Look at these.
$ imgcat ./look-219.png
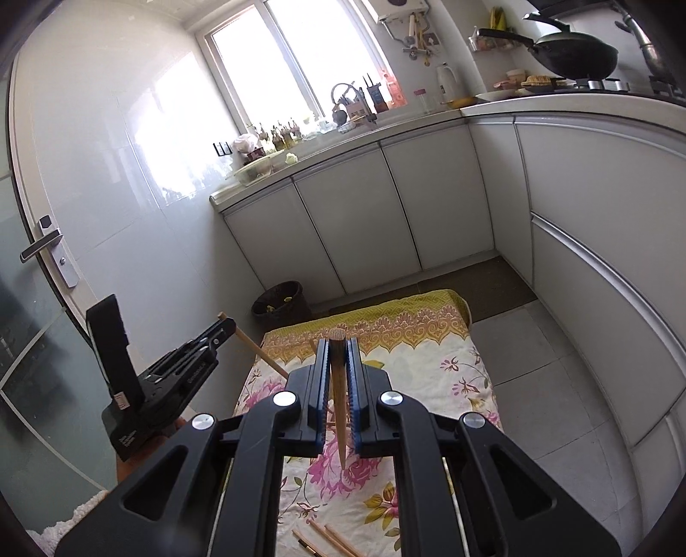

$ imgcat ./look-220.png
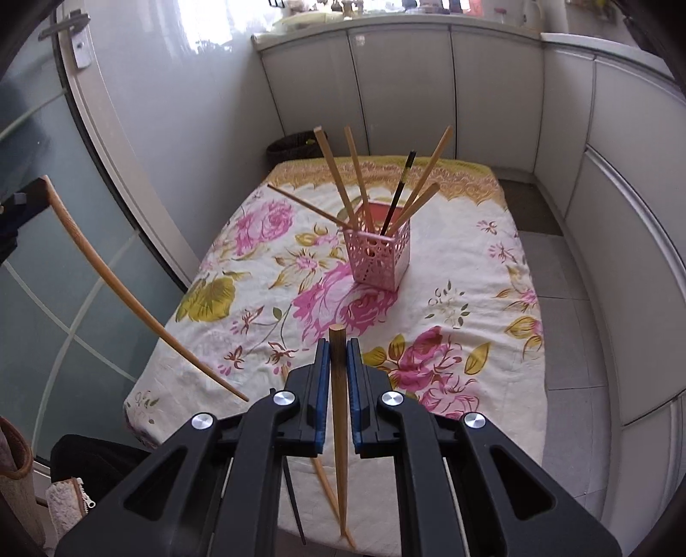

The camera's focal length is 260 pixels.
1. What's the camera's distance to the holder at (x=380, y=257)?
33.2 centimeters
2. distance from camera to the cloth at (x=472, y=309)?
32.3 centimeters
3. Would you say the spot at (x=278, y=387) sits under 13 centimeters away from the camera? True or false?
false
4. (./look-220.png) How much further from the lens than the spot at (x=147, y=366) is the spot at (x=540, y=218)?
48.4 centimeters
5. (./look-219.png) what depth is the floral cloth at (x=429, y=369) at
52.2 centimeters
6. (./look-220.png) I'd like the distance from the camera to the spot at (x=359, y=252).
34.3 centimeters
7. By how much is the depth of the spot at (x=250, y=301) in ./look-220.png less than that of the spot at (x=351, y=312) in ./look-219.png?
37.9 centimeters
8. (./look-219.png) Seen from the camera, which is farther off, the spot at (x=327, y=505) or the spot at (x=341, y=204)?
the spot at (x=341, y=204)
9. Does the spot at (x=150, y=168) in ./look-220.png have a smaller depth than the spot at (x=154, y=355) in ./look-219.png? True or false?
true
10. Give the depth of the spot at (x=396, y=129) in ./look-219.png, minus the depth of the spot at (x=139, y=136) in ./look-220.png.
46.3 centimeters
